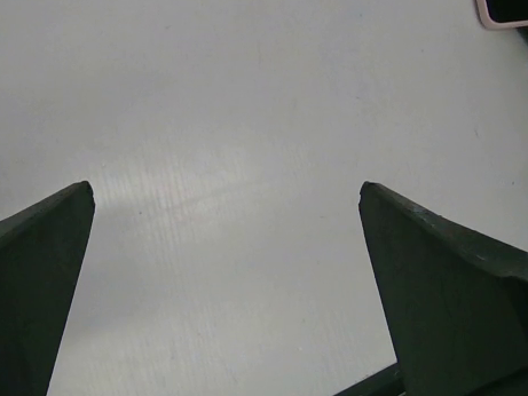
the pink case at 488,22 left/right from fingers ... right: 273mm
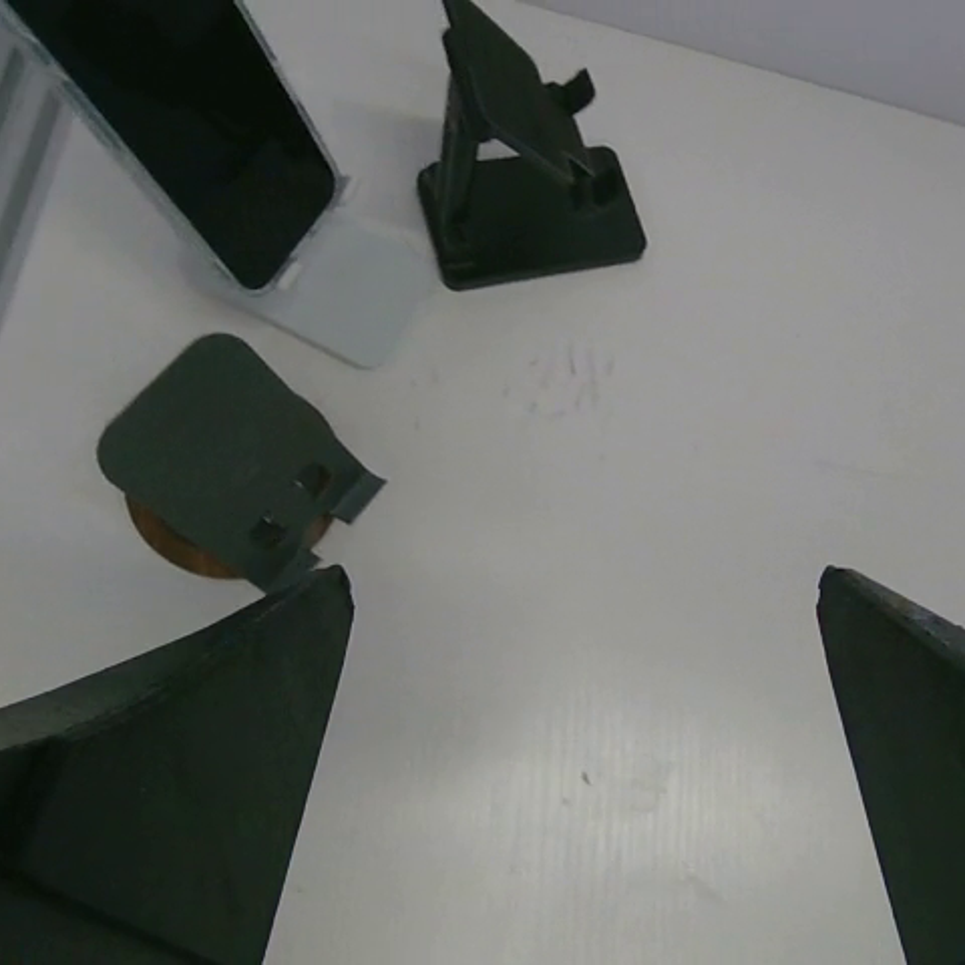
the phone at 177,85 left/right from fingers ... left: 144mm
